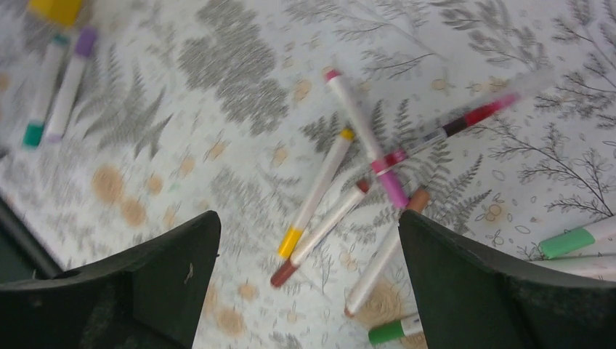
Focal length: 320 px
- Splitting the picture with one vertical line so the purple marker at [60, 115] and the teal marker at [582, 236] land on different sides, which side gets the purple marker at [60, 115]: right or left?
- Left.
- If a vertical crop line were drawn between the purple marker at [60, 115] and the teal marker at [582, 236], which side, left or right, should you keep to retain the teal marker at [582, 236]?
- Right.
